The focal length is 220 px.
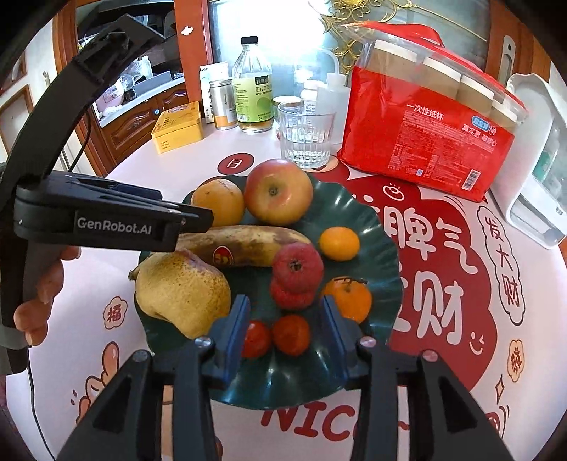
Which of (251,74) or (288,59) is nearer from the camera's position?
(251,74)

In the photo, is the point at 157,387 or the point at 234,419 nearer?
the point at 157,387

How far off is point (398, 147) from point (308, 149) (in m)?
0.124

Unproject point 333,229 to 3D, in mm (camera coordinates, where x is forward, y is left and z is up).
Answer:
(188, -44, 13)

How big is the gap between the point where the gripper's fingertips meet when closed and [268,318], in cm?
4.6

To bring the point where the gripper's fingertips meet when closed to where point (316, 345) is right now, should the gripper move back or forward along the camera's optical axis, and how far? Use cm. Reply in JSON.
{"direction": "forward", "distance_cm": 2.1}

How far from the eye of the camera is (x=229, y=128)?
1.308 ft

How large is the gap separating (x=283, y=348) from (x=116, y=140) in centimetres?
131.6

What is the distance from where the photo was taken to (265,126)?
0.373 metres

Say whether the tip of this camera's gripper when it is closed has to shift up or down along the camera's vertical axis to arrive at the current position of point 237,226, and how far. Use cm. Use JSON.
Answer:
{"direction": "up", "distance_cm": 5.1}

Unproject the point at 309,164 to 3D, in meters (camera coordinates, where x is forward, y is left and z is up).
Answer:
(0.295, -0.035, 0.114)

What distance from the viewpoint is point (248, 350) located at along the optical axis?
0.135 meters

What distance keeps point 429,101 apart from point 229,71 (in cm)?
41.7

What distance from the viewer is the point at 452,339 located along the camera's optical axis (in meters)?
0.148

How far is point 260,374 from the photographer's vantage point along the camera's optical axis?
135mm

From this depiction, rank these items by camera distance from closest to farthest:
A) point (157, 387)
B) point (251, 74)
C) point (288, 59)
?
1. point (157, 387)
2. point (251, 74)
3. point (288, 59)

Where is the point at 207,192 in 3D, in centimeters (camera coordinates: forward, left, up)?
(18.7, 7.1, 4.8)

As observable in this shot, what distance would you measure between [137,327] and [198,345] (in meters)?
0.143

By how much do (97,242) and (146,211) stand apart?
2.5 centimetres

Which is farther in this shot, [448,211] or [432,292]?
[448,211]

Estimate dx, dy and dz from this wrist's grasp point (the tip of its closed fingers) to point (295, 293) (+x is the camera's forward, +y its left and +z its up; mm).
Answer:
(13, -6, 3)

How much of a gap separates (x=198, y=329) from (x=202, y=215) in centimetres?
7.8

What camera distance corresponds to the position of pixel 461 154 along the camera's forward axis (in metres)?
0.210

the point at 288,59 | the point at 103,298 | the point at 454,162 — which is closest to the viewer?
the point at 103,298

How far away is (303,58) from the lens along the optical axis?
0.319 m

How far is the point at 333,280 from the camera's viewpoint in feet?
0.520

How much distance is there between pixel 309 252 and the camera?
13.6cm
